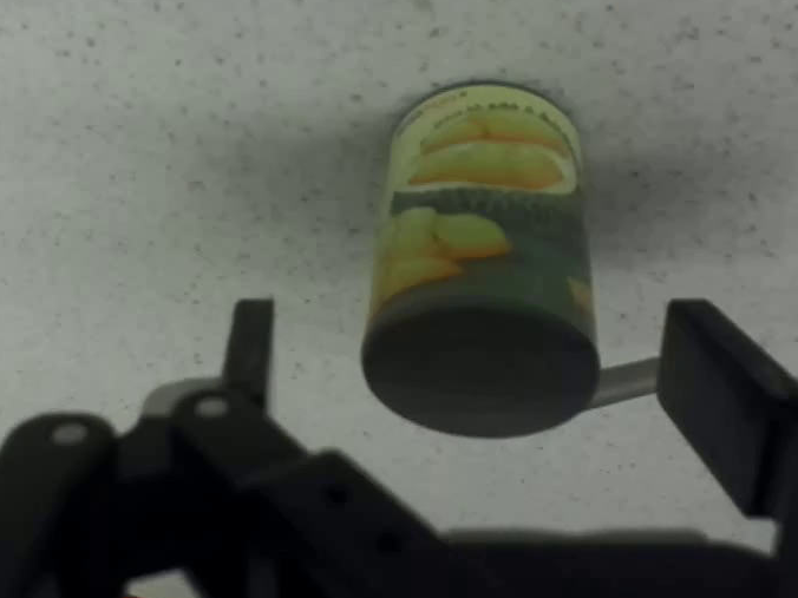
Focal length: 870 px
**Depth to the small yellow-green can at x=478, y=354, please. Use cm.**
About 15.1 centimeters.

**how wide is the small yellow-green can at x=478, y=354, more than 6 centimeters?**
No.

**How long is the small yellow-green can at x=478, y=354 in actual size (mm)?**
About 72 millimeters.

